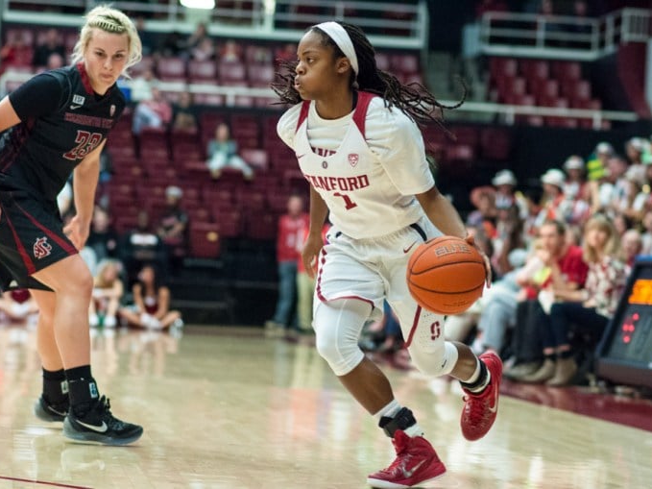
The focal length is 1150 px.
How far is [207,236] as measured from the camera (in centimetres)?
1617

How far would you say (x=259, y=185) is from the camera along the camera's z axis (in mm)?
16892

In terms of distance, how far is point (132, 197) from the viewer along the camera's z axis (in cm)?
1641

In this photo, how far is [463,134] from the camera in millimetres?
18138

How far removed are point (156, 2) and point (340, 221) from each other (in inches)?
717

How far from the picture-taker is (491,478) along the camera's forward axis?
181 inches

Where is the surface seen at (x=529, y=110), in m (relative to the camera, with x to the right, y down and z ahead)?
(3.30, -2.18, 18.65)

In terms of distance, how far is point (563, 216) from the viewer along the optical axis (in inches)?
502

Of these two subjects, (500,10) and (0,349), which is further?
(500,10)

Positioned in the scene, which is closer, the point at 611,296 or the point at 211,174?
the point at 611,296

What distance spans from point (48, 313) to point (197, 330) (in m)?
9.48

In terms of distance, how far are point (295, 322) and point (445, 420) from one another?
9.52 meters

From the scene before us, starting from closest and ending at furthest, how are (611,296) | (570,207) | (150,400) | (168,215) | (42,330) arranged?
(42,330) < (150,400) < (611,296) < (570,207) < (168,215)

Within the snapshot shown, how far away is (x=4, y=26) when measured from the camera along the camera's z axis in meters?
21.1

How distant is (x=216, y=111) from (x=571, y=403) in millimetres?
11094

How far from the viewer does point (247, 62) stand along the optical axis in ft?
67.7

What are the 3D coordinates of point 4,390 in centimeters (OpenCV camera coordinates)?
(-188, 85, 673)

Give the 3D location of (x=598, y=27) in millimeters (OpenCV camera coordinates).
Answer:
(5027, -4000, 21181)

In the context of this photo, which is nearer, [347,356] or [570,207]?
[347,356]

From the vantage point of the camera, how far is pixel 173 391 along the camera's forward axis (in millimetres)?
7275

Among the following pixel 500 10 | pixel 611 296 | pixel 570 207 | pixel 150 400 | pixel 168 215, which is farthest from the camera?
pixel 500 10

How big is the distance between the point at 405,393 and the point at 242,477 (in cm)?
378

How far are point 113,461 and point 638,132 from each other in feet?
49.8
